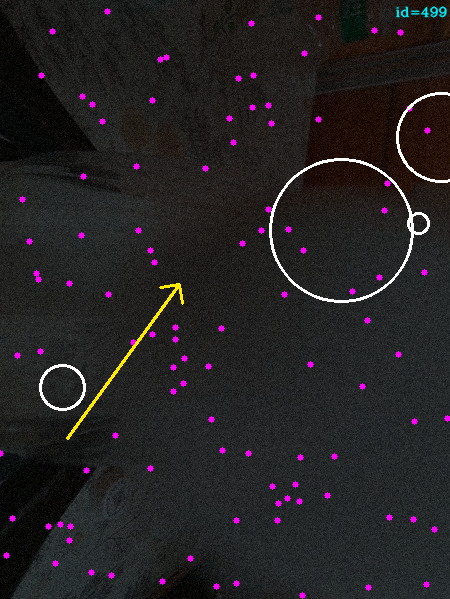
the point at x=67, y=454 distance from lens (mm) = 67
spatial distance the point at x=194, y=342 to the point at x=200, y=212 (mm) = 25
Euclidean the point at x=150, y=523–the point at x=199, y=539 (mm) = 117
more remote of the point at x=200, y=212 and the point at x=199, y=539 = point at x=199, y=539
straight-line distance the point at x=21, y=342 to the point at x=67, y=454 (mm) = 22
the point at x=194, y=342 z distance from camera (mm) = 71
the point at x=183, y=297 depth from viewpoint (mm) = 71
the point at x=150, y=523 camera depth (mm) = 317
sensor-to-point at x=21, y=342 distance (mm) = 64
